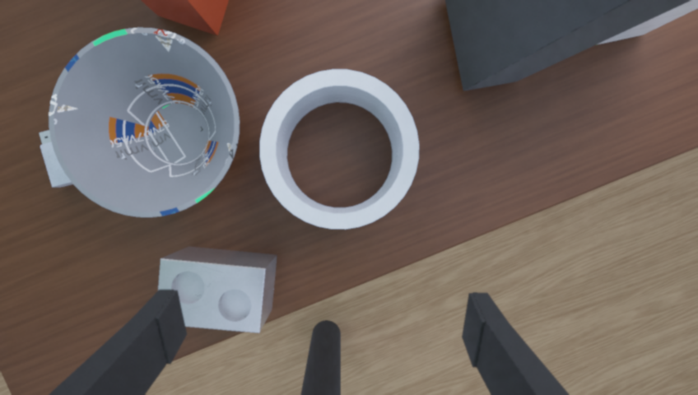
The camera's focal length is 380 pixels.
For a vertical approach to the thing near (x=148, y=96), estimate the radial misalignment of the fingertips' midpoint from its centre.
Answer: 135 millimetres
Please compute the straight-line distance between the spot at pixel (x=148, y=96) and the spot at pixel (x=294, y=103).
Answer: 108 millimetres
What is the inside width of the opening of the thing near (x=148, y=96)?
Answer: 104 millimetres
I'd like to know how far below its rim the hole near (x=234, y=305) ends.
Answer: 6 millimetres
